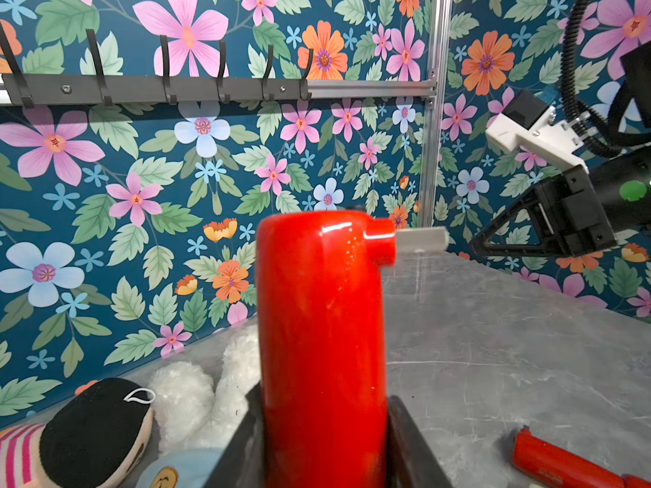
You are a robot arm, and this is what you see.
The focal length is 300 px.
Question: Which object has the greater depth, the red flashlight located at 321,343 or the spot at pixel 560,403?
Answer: The spot at pixel 560,403.

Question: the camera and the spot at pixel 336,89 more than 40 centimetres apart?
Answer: Yes.

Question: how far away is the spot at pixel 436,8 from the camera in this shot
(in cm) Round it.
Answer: 70 centimetres.

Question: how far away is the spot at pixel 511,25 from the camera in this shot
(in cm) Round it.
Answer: 62 centimetres.

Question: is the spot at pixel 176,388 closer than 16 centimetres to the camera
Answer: No.

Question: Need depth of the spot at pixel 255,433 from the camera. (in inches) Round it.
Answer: 3 inches.

